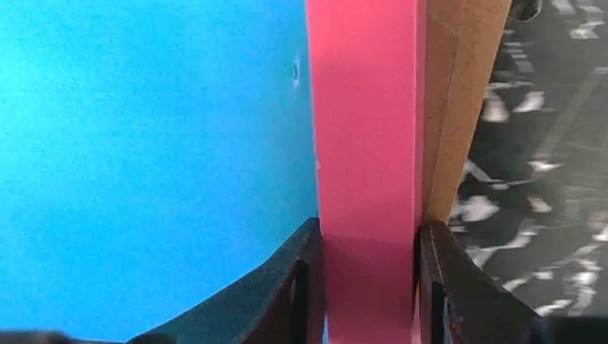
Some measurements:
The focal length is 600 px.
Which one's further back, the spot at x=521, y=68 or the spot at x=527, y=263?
spot at x=527, y=263

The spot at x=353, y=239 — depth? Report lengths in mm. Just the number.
127

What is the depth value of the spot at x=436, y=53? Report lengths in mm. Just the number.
126

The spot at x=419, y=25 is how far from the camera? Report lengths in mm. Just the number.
107

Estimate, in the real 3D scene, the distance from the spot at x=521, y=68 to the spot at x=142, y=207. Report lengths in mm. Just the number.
105

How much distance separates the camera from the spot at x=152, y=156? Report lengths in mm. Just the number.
160

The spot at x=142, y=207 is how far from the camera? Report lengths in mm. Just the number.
168

